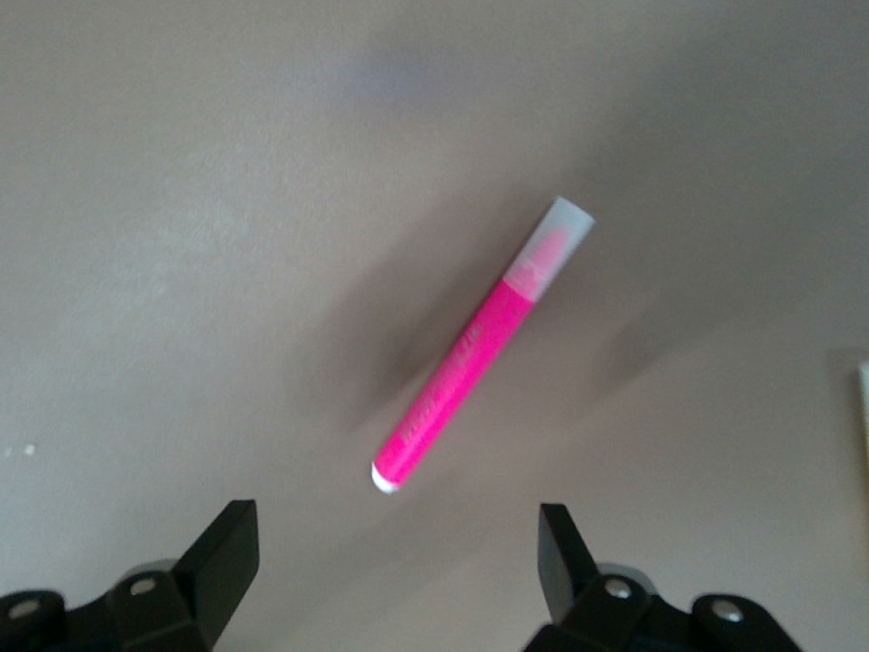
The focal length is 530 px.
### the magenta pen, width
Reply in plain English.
Somewhere near 0.6 inches.

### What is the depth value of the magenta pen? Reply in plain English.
Approximately 7.4 inches.

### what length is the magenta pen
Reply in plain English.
Roughly 5.4 inches at its longest.

